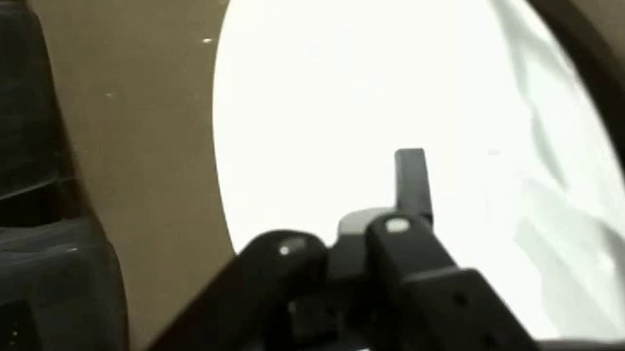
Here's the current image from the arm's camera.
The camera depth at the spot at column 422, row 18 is 19.7 centimetres.
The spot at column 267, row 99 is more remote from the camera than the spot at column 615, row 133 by 12.2 centimetres.
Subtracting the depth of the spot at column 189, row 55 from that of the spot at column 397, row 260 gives -23.9 centimetres.
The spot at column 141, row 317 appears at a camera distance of 52.6 centimetres.
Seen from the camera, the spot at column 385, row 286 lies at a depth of 11.3 centimetres.
